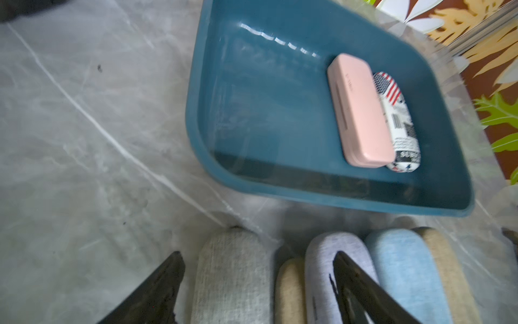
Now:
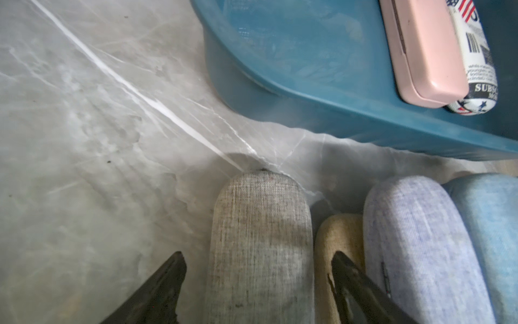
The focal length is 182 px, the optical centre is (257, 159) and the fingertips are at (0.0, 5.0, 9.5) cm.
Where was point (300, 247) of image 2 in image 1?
[259, 286]
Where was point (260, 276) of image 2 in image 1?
[228, 309]
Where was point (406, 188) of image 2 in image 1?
[329, 243]
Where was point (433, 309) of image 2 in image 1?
out of view
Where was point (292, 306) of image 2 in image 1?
out of view
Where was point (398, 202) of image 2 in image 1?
[322, 253]
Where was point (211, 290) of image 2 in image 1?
[194, 320]
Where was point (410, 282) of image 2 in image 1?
[326, 311]
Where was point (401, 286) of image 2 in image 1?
[321, 314]
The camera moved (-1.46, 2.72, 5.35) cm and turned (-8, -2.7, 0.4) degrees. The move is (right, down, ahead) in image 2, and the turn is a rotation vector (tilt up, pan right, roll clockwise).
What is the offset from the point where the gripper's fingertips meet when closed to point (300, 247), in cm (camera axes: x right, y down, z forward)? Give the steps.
Match in image 1: (259, 286)
Lens distortion: small
Without the rotation = (259, 286) rotated by (8, 2.7, -0.4) degrees = (268, 251)
Disparity in x = 268 - 300 = -32 px
Pixels from centre = 268 - 257 = 11 px
Depth = (focal length * move right - pixels from centre * move ahead) / disparity = (182 * (-1.46) - 11 * 5.35) / (-32) = (-265.72 - 58.85) / (-32) = -324.57 / (-32) = 10.1 cm
Right of the camera ~ 2.4 cm
Down from the camera ~ 4.6 cm
From the fingertips = (right, down, depth) - fingertips = (2.4, 4.6, 10.1) - (0.0, 5.0, 9.5) = (2.4, -0.4, 0.6) cm
Between the fingers? maybe
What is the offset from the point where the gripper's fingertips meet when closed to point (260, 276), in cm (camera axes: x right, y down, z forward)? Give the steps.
Match in image 1: (228, 309)
Lens distortion: small
Without the rotation = (228, 309) rotated by (8, 2.7, -0.4) degrees = (240, 270)
Disparity in x = 240 - 260 = -20 px
Pixels from centre = 240 - 257 = -17 px
Depth = (focal length * move right - pixels from centre * move ahead) / disparity = (182 * (-1.46) - (-17) * 5.35) / (-20) = (-265.72 - (-90.95)) / (-20) = -174.77 / (-20) = 8.7 cm
Right of the camera ~ 0.1 cm
Down from the camera ~ 5.3 cm
From the fingertips = (right, down, depth) - fingertips = (0.1, 5.3, 8.7) - (0.0, 5.0, 9.5) = (0.1, 0.3, -0.8) cm
Between the fingers? yes
